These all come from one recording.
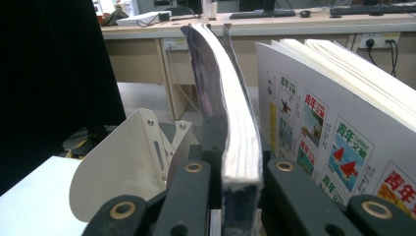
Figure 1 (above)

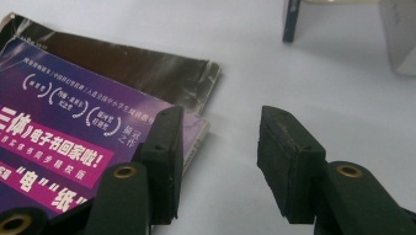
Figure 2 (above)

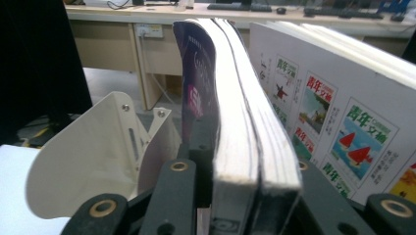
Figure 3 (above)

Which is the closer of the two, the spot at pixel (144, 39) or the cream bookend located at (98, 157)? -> cream bookend located at (98, 157)
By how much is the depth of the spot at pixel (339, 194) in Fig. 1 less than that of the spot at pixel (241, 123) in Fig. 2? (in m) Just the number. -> 0.05
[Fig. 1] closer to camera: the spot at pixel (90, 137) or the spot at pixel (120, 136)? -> spot at pixel (120, 136)
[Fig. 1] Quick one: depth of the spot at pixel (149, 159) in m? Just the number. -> 0.33
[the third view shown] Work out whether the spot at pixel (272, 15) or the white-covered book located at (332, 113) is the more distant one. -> spot at pixel (272, 15)
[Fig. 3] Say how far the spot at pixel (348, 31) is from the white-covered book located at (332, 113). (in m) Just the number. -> 1.39
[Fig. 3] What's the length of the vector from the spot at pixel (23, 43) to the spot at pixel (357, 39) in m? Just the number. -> 1.81
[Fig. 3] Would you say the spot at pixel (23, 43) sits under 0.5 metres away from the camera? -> no
